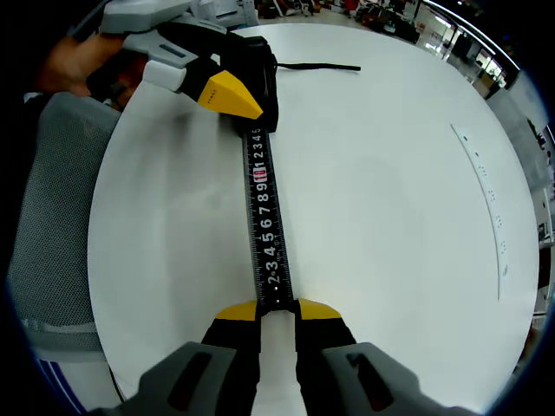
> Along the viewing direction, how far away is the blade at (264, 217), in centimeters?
12.5
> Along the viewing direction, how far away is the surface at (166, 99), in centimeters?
20.5
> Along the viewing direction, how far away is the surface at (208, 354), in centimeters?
5.0
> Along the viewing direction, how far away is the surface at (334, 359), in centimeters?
4.9
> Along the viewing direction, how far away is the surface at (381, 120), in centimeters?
16.4
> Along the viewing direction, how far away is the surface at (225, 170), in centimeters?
15.6
